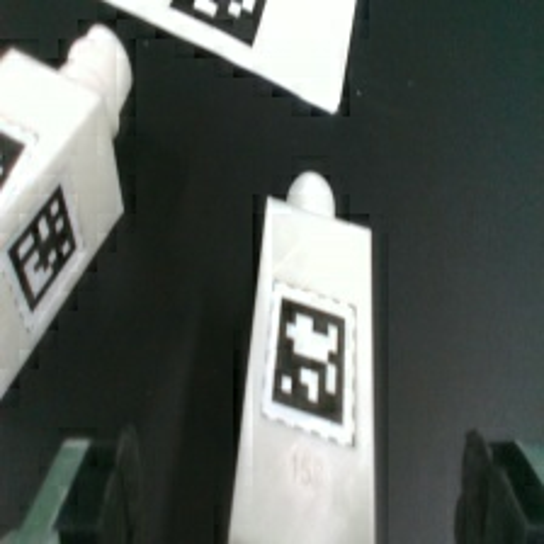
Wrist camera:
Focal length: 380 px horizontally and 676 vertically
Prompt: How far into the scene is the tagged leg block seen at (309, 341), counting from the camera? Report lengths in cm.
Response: approx. 11.3 cm

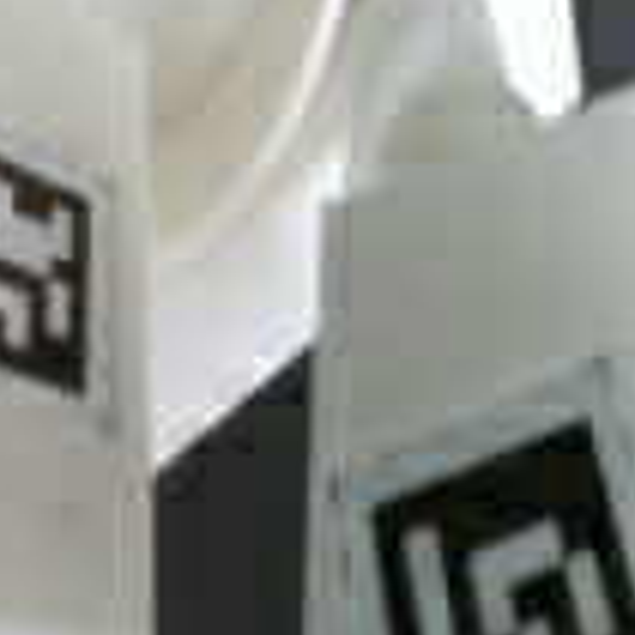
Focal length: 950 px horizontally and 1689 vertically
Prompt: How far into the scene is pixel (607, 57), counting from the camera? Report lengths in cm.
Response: approx. 21.4 cm

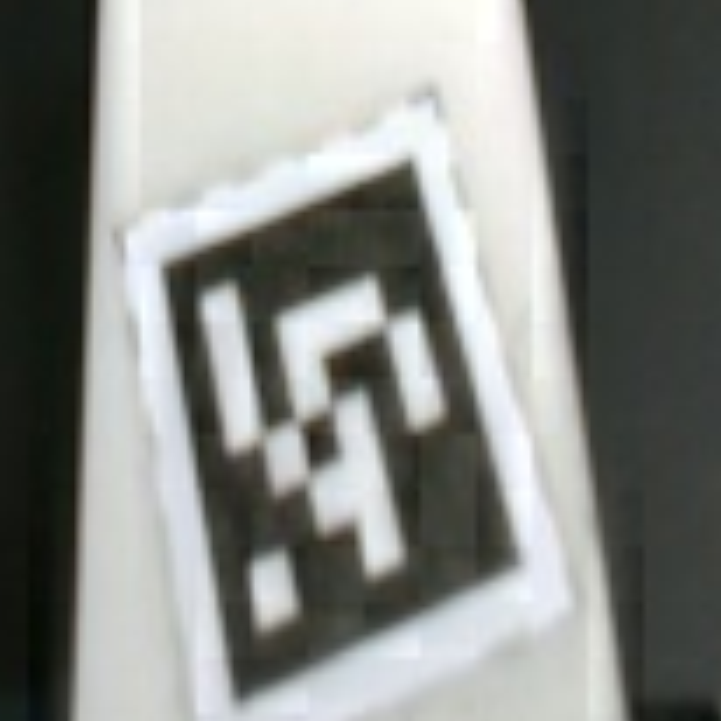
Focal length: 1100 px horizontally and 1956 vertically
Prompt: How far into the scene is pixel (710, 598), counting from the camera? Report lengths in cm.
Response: approx. 11.7 cm

